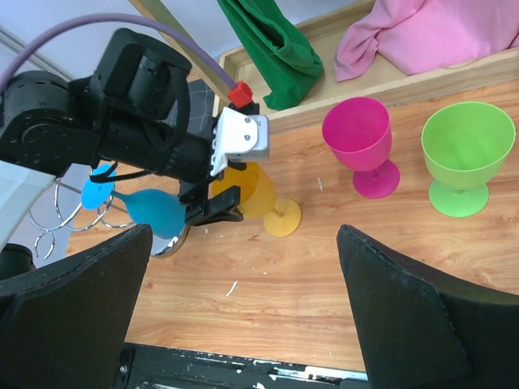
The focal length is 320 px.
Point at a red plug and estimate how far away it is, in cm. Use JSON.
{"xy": [240, 96], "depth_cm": 29.9}
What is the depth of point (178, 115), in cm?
30.8
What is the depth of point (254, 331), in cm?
52.9
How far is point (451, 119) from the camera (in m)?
0.36
